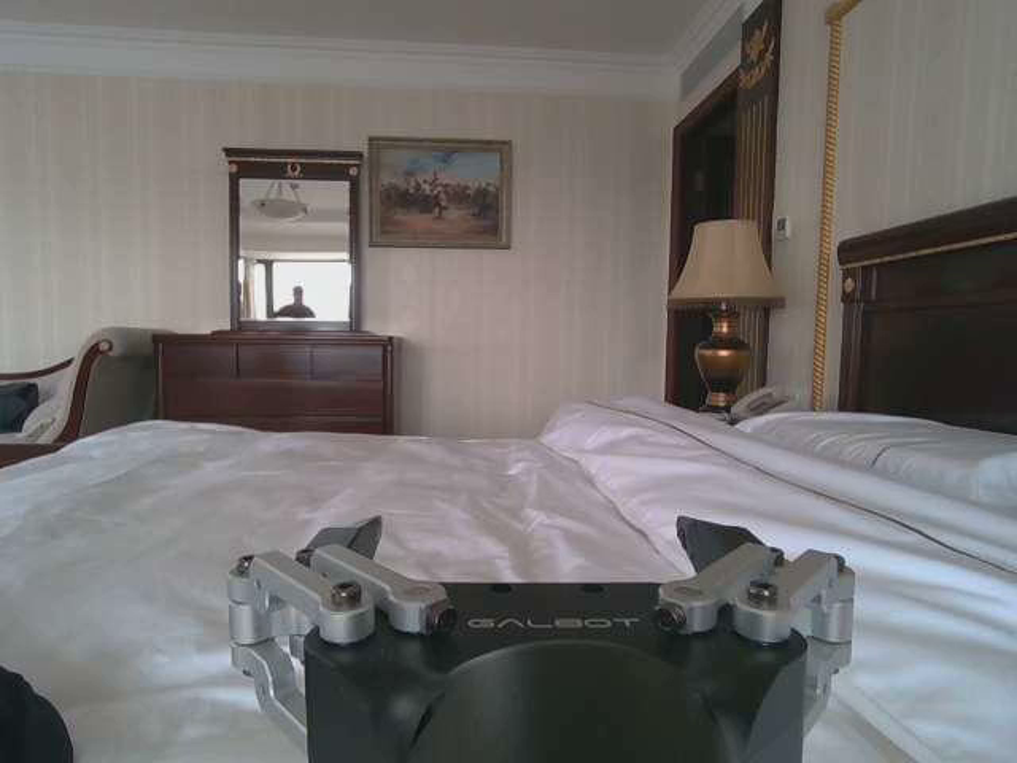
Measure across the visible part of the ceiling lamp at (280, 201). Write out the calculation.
Actual span: about 25.6 cm
Endpoints: (253, 201), (301, 201)
Apparent span = 301 - 253 = 48 px
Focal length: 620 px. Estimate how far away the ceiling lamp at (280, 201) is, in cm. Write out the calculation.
Distance = focal length * actual span / apparent span = 620 * 25.6 / 48 = 330.7 cm
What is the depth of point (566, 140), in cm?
352.6
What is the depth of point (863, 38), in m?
1.91
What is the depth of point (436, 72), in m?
3.44
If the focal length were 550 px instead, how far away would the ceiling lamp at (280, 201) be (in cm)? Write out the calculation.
Distance = focal length * actual span / apparent span = 550 * 25.6 / 48 = 293.3 cm
